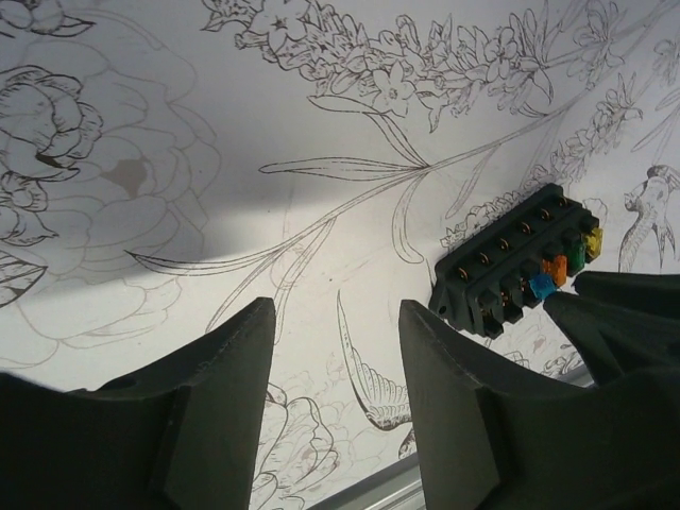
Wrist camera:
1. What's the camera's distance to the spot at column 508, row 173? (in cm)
22.8cm.
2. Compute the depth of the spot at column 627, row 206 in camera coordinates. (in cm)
30.7cm.
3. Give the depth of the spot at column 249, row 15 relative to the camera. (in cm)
13.5cm.
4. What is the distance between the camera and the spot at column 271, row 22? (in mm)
139mm.
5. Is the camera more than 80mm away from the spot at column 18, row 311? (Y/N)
Y.
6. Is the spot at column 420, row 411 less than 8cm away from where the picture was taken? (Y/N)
N.
